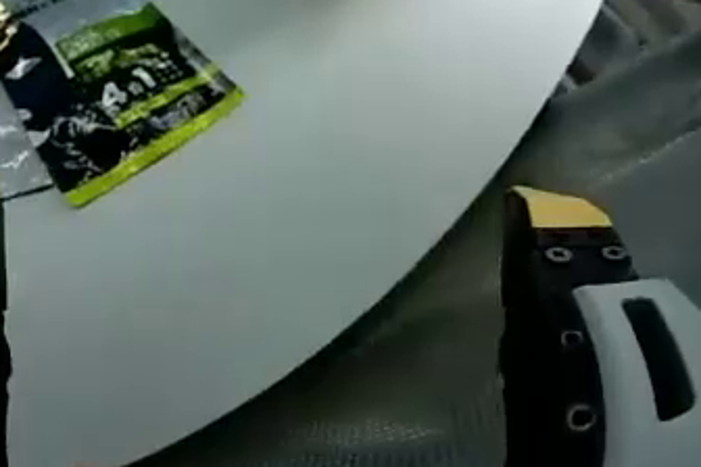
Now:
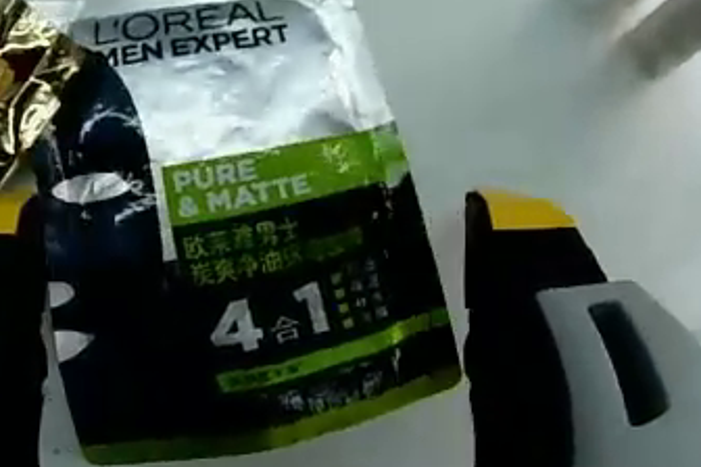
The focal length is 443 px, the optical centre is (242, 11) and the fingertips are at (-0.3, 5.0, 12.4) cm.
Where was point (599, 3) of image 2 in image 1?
out of view
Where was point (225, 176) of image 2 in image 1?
[84, 37]
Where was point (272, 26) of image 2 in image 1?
out of view
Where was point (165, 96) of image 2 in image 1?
[50, 20]
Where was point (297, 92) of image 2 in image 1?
[106, 3]
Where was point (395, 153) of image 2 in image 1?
[154, 11]
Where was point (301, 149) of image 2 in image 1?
[112, 19]
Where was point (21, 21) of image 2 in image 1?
out of view
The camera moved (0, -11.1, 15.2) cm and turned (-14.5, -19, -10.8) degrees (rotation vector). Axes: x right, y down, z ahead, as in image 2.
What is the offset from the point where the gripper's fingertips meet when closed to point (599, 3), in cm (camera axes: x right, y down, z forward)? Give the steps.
Same point in image 1: out of view, so can't triangulate
Estimated depth ≈ 15.5 cm
Right of the camera ≈ 16.5 cm
Down from the camera ≈ -0.4 cm
Offset = (right, down, depth) - fingertips = (16.5, -0.4, 15.5) - (-0.3, 5.0, 12.4) = (16.8, -5.4, 3.1) cm
Between the fingers? no
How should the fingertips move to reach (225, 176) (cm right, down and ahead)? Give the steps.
Same point in image 1: (84, 37)
Lens distortion: small
With the camera's turn undone = (84, 37) rotated by (14.5, 19, 10.8) degrees = (244, -90)
Shift in y = -90 - 176 = -266 px
Pixels from centre = -90 - 11 = -101 px
Depth = (focal length · move down - pixels from centre · move ahead) / shift = (443 · (-11.1) - (-101) · 15.2) / (-266) = (-4917.3 - (-1535.2)) / (-266) = -3382.1 / (-266) = 12.7 cm
Right of the camera ≈ -0.5 cm
Down from the camera ≈ 5.0 cm
Offset = (right, down, depth) - fingertips = (-0.5, 5.0, 12.7) - (-0.3, 5.0, 12.4) = (-0.2, 0.0, 0.3) cm
Between the fingers? yes
